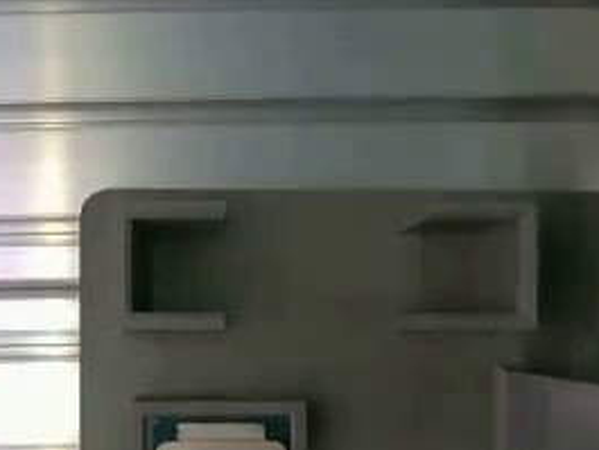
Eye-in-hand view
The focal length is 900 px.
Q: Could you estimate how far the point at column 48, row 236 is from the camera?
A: Relative to the camera, the point at column 48, row 236 sits at a depth of 30.1 centimeters.
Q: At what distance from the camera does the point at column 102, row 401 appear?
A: Seen from the camera, the point at column 102, row 401 lies at a depth of 29.0 centimeters.
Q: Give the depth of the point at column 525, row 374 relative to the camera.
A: The point at column 525, row 374 has a depth from the camera of 29.1 centimeters.
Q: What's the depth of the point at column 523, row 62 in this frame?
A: The point at column 523, row 62 lies at roughly 32.6 centimeters from the camera.
